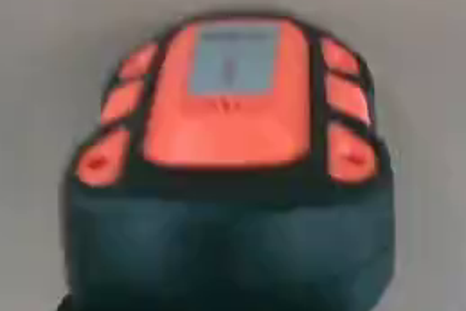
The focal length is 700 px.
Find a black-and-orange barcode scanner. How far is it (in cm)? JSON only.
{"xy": [227, 204], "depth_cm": 12.5}
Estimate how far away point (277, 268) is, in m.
0.122
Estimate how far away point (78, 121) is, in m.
0.213
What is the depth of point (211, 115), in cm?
14.7
